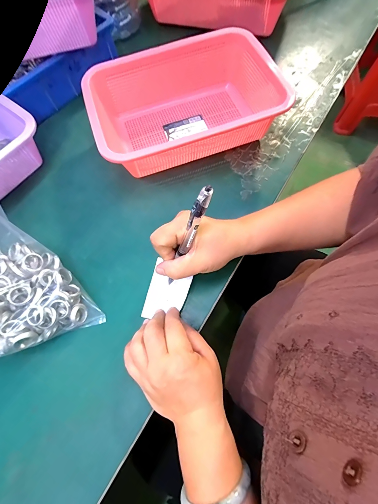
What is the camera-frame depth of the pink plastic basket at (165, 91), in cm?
37.0
